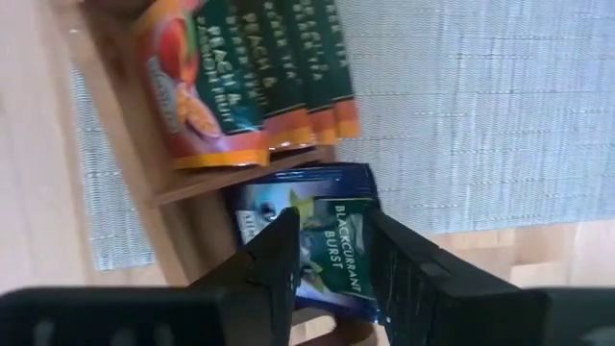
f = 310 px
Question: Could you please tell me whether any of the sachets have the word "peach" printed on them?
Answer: Yes, some of the sachets have the word "peach" printed on them.

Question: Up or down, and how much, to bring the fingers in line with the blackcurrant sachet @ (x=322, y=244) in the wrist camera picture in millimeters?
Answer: Down: 10 mm.

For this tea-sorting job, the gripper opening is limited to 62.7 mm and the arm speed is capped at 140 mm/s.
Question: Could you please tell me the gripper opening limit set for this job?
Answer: The gripper opening is limited to 62.7 mm.

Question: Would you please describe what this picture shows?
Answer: A dark gripper is positioned over a wooden box with compartments holding colourful fruit tea sachets, set on a greyish-blue mat on a wooden surface.

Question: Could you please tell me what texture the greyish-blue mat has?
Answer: A woven fabric texture

